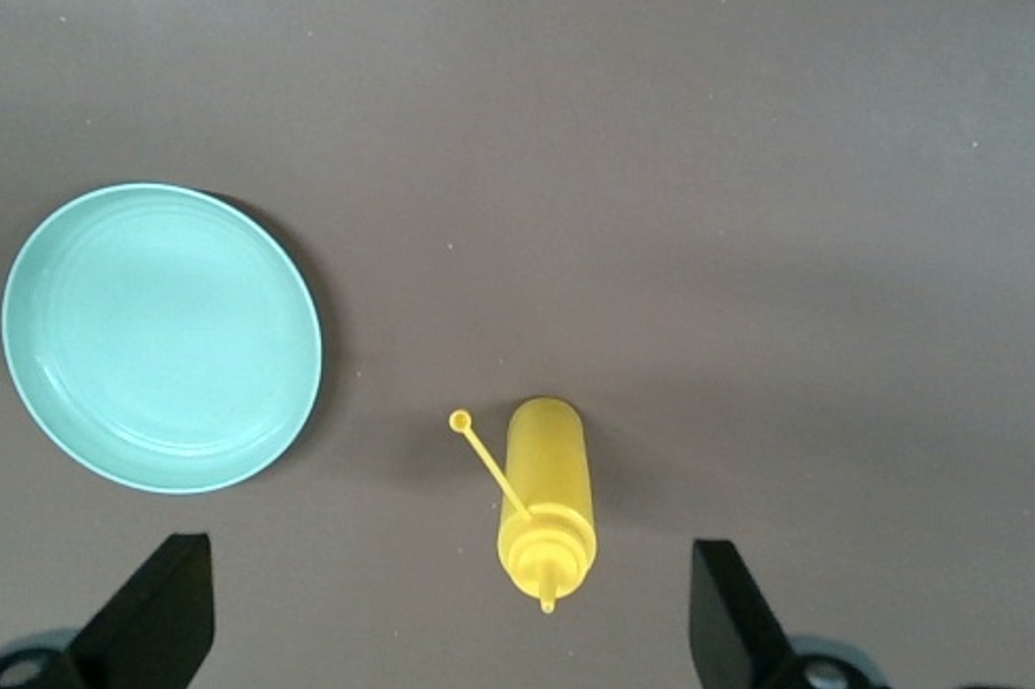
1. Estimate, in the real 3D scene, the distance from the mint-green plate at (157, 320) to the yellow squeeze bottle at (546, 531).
0.287 m
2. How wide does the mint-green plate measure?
0.197 m
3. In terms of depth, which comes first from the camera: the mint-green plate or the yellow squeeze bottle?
the yellow squeeze bottle
